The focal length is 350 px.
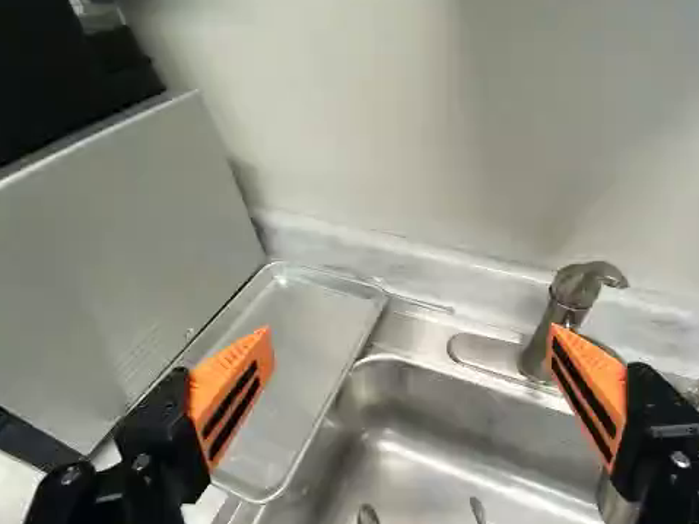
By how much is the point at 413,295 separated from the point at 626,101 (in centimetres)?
39.3

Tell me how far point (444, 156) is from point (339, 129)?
0.150m

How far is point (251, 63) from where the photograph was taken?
0.476 metres

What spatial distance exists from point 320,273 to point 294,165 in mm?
185

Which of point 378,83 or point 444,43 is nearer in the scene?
point 444,43

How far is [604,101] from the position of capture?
1.015 feet

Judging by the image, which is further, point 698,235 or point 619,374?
point 698,235

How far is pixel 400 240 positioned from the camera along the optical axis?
554mm

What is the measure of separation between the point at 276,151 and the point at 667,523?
22.45 inches

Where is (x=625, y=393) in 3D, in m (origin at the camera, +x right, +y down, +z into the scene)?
(0.099, 0.048, 0.111)

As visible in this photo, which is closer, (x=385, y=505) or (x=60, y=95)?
(x=60, y=95)

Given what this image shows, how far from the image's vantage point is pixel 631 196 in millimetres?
352

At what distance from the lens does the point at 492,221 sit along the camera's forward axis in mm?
459

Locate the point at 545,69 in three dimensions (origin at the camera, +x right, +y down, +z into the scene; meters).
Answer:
(0.196, -0.195, 0.319)

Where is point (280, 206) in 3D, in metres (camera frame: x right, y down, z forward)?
(-0.117, -0.097, 0.637)

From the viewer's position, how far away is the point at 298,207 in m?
0.619

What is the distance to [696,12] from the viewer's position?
23.7 cm

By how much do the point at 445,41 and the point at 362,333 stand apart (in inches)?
15.63

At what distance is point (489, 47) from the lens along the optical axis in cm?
33.2

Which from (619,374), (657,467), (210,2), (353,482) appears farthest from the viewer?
(353,482)

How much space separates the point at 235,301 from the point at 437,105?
1.404 feet

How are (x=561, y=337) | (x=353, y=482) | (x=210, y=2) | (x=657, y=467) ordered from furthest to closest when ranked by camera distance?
1. (x=353, y=482)
2. (x=210, y=2)
3. (x=561, y=337)
4. (x=657, y=467)

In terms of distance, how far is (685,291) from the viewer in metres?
0.391
